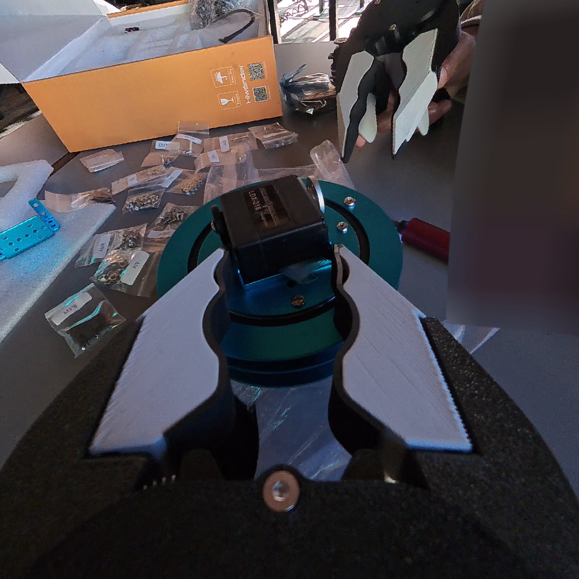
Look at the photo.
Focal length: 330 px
If you measured straight from point column 282, row 137 to point column 18, row 159 with a ruler, what would you get in cm?
36.0
What is the Euclidean distance between point column 57, row 97 and point column 456, row 387 in cm?
49.0
closest to cam between point column 562, row 432 and point column 107, row 416?
point column 107, row 416
Camera-to-point column 302, row 519 range in cm?
5.0
Checking: how far is point column 302, row 519 from point column 107, row 416 in cm?
4.3
